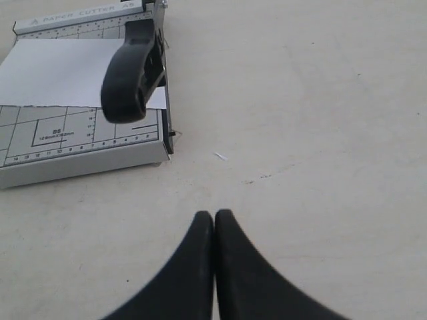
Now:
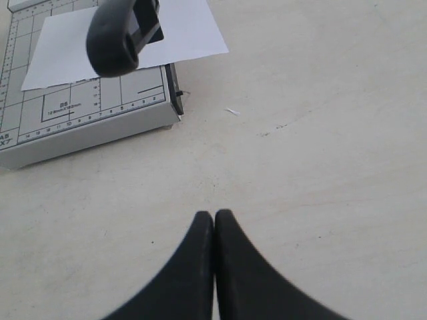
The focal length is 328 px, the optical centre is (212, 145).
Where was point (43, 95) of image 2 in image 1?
[37, 120]
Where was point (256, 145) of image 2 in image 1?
[240, 192]
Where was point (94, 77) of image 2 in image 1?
[89, 106]
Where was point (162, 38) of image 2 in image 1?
[164, 85]
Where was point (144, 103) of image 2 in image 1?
[137, 139]
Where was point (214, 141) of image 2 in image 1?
[200, 183]
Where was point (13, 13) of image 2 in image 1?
[17, 35]
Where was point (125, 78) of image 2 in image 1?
hidden
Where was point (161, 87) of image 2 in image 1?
[156, 125]
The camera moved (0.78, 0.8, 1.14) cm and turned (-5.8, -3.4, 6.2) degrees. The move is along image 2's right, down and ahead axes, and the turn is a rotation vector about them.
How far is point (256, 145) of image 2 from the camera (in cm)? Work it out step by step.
In image 1: (240, 192)
Lens distortion: small
With the camera's turn undone = (240, 192) rotated by (5.8, 3.4, -6.2) degrees = (263, 154)
Disparity in y = 154 - 145 = 9 px, too small to triangulate
Estimated depth: about 28.8 cm
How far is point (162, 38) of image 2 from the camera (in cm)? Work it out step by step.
In image 1: (164, 85)
Lens distortion: small
With the camera's turn undone = (164, 85) rotated by (5.8, 3.4, -6.2) degrees = (175, 55)
Disparity in y = 55 - 38 = 17 px
Pixels from centre = 55 - 145 = -90 px
Depth = (focal length * move down - pixels from centre * move ahead) / disparity = (328 * 0.8 - (-90) * 1.14) / 17 = (262.4 - (-102.6)) / 17 = 365 / 17 = 21.5 cm
